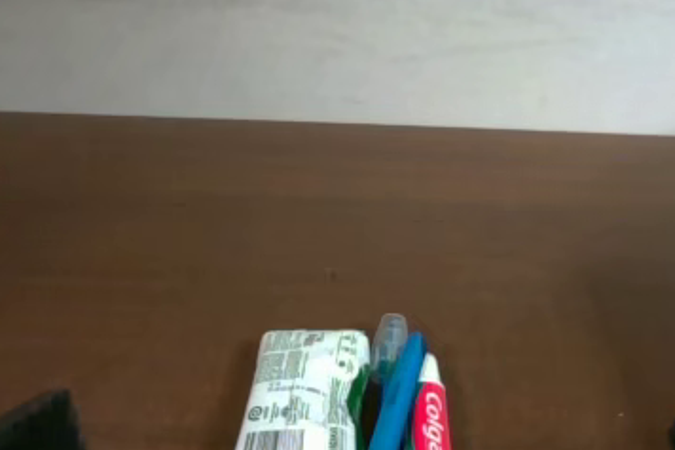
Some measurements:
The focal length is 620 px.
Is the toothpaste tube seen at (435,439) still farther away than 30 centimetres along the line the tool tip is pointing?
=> No
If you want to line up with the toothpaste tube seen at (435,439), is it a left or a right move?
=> Right
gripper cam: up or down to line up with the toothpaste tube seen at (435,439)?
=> Down
